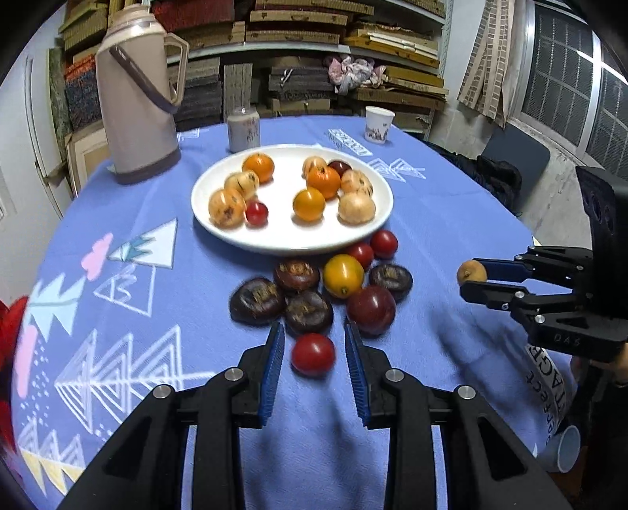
Q1. Can you tell me whether the spot at pixel column 310, row 443 or the spot at pixel column 419, row 72 is closer to the camera?
A1. The spot at pixel column 310, row 443.

Q2. Give the depth of the spot at pixel column 368, row 181 relative to the camera. No need to be exact. Spell it out.
A2. Thirty-one centimetres.

Q3. Tell me how far into the scene the spot at pixel column 178, row 361 sits, measured from the camera. No need to be exact. Spell it out.
A3. Sixteen centimetres.

Q4. Now determine: the spot at pixel column 240, row 70 or the spot at pixel column 345, row 363, which is farther from the camera?
A4. The spot at pixel column 240, row 70.

Q5. Looking at this photo, what's the depth of the spot at pixel column 398, row 327? No need to be exact. Spell it out.
A5. Twenty centimetres.

Q6. For the log: distance between the spot at pixel column 240, row 70 and the spot at pixel column 419, row 72? No need to be exact. Spell it out.
A6. One hundred fourteen centimetres.

Q7. Can you measure the spot at pixel column 398, row 327 to the spot at pixel column 310, row 443? No need to be exact. Spell it out.
A7. Thirteen centimetres.

